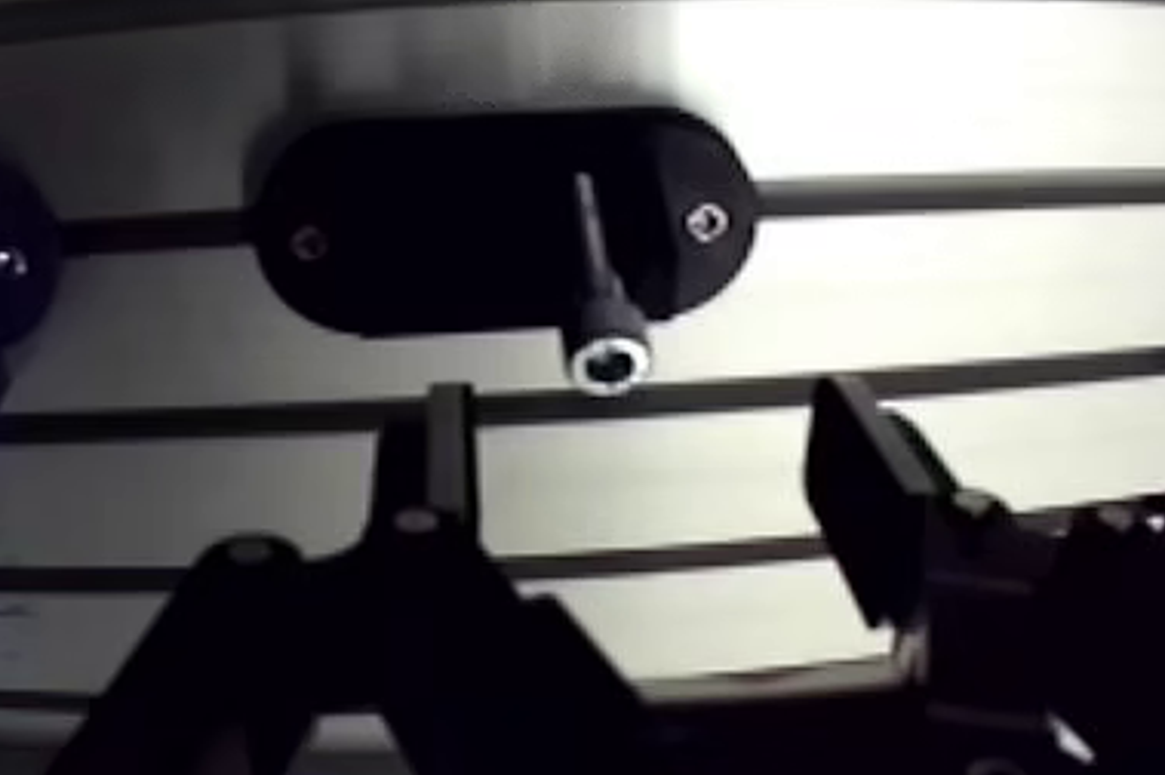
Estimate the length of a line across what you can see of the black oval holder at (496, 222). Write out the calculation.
Actual size ≈ 10.3 cm
Opposite edges: (253, 250), (751, 250)
Apparent size = 751 - 253 = 498 px
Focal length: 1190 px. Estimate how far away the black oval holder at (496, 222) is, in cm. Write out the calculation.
Distance from the camera = focal length · actual size / apparent size = 1190 · 10.3 / 498 = 24.6 cm
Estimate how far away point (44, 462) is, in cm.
28.2
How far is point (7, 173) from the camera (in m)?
0.243
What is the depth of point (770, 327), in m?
0.262
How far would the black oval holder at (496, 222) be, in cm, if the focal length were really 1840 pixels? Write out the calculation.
Distance from the camera = focal length · actual size / apparent size = 1840 · 10.3 / 498 = 38.1 cm
